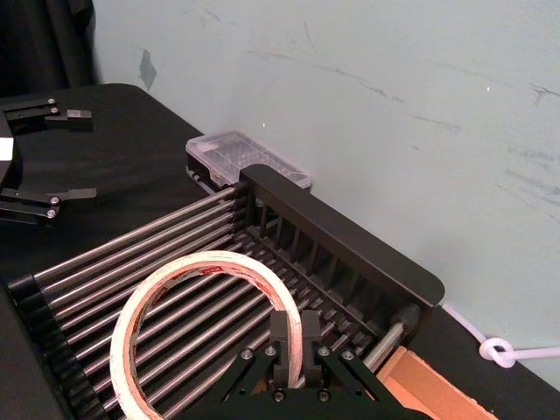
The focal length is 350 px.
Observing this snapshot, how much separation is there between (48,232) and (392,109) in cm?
38.0

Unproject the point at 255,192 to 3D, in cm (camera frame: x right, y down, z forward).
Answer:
(-2.7, -2.2, 34.6)

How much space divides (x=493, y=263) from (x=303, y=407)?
25.3 cm

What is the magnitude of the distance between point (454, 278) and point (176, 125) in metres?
0.501

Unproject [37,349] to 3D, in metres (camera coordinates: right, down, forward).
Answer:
(-0.140, 0.077, 0.196)

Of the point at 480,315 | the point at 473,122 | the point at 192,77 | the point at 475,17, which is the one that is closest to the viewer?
the point at 475,17

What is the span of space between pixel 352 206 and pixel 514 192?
166mm

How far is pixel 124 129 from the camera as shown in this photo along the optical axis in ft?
1.889

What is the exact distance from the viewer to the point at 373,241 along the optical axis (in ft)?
0.941

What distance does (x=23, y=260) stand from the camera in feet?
1.120

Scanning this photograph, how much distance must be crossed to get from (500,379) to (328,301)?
0.525 ft

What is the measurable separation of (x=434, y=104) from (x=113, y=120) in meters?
0.529

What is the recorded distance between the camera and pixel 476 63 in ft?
0.824

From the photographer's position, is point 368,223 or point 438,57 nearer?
point 438,57

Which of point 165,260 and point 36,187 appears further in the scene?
point 36,187

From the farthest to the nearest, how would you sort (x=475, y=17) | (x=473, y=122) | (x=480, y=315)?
1. (x=480, y=315)
2. (x=473, y=122)
3. (x=475, y=17)

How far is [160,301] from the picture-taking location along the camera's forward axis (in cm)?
30.7

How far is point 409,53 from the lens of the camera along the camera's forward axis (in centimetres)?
28.5

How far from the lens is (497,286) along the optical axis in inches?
11.83

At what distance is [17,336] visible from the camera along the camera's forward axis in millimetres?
193

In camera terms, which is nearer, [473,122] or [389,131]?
[473,122]

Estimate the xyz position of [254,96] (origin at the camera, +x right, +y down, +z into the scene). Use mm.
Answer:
(-37, -159, 460)

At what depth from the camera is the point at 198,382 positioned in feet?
0.854
